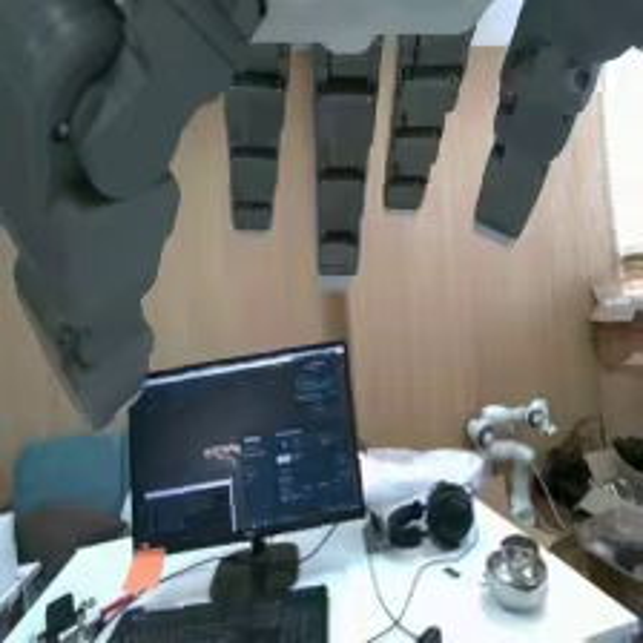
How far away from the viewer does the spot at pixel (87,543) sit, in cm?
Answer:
186.4 cm
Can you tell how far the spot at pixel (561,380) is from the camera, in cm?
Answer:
299.3 cm
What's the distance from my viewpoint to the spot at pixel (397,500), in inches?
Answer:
41.9 in
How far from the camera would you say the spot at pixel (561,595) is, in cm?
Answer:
75.2 cm
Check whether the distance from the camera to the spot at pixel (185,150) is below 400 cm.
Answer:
yes
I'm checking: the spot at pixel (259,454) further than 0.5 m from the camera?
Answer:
yes
